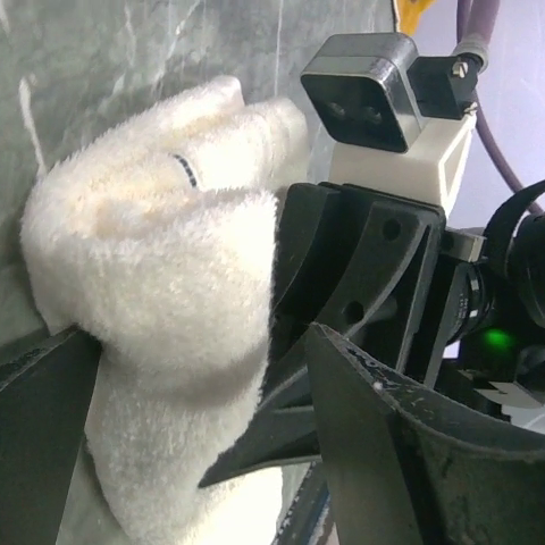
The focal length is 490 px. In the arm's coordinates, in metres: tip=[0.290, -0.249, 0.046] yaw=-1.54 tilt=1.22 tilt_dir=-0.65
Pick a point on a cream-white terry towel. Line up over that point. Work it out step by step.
Cream-white terry towel: pixel (149, 226)
Going straight down, the gripper lands at: (200, 333)
Gap right in the picture ≈ -0.017 m
Gap up in the picture ≈ 0.032 m
Picture right, in the arm's axes = (cos(yaw), sin(yaw)) = (cos(-1.54), sin(-1.54)) = (0.031, -1.000)
Picture up, in the arm's axes = (-sin(yaw), cos(yaw)) = (1.000, 0.031)
Move = gap right × picture right + gap up × picture up = -0.017 × (0.031, -1.000) + 0.032 × (1.000, 0.031) = (0.031, 0.018) m
New position = tip + move = (0.290, -0.249) + (0.031, 0.018) = (0.321, -0.231) m
Length of the move = √(0.031² + 0.018²) = 0.036 m
Lined up before the move (within 0.02 m)? 0.036 ≥ 0.02, so no
